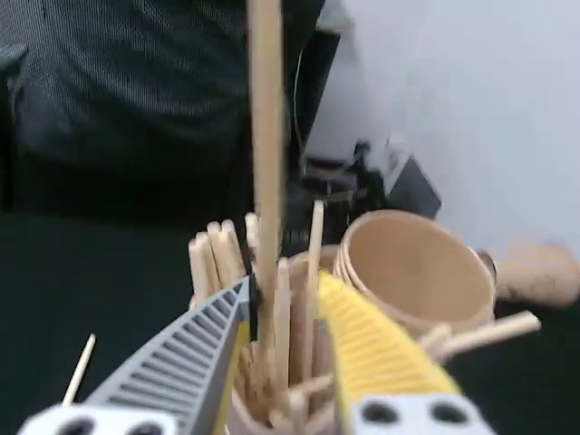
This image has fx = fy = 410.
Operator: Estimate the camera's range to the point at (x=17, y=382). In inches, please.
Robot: approx. 11.4 in
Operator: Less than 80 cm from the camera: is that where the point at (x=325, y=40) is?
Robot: no
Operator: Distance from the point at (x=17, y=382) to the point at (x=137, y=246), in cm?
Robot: approx. 15.3 cm
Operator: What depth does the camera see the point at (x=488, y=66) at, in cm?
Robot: approx. 112.1 cm
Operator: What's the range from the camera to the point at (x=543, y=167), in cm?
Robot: approx. 92.5 cm
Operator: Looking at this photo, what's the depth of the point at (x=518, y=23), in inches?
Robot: approx. 40.0 in
